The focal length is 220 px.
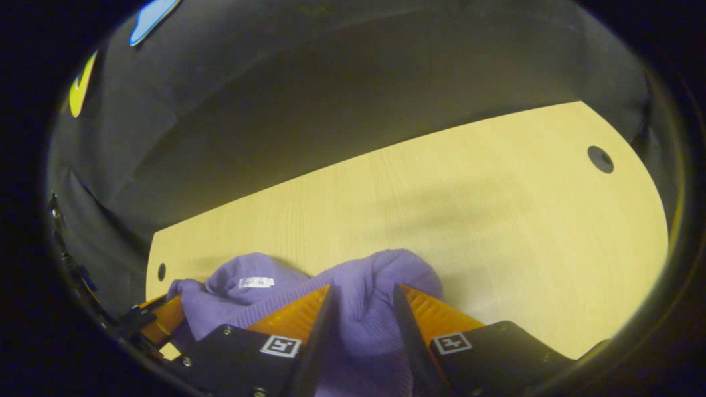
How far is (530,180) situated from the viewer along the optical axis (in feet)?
0.582

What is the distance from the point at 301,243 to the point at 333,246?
0.043 meters

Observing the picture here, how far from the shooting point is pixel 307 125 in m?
0.252

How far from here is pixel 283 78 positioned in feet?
0.620

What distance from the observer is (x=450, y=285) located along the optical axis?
0.156m

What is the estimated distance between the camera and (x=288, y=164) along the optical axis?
306mm

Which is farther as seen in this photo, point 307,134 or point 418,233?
point 307,134

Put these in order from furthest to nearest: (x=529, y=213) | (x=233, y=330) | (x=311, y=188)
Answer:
(x=311, y=188), (x=529, y=213), (x=233, y=330)

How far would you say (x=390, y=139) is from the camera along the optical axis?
28.4 centimetres

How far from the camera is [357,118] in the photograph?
248mm

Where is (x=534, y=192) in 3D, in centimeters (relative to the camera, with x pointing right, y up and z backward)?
(19.5, 0.6, -16.9)

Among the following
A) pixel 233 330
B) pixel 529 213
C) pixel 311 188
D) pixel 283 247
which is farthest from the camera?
pixel 311 188

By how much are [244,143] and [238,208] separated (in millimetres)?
134

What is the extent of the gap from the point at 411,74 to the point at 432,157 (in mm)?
118

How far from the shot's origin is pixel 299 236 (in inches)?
9.81

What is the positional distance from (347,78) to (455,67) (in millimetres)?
130

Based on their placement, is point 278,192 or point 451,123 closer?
point 451,123

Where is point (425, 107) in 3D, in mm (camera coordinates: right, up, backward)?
(91, 131, -238)

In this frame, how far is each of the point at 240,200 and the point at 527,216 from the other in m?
0.417

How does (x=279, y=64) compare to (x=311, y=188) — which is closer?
(x=279, y=64)

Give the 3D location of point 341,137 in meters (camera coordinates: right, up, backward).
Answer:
(-0.016, 0.092, -0.274)

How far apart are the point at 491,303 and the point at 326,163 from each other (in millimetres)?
287

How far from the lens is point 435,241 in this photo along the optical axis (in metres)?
0.187
